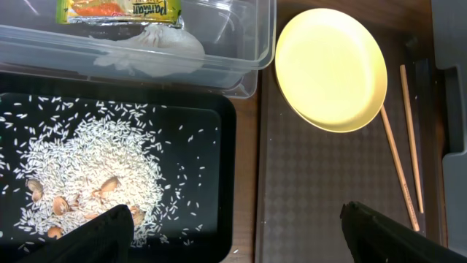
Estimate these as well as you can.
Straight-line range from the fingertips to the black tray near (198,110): 22.3 centimetres.
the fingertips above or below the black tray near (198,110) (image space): Below.
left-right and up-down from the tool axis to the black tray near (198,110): Left 4.7 centimetres, down 3.7 centimetres.
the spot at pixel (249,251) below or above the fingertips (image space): Below.
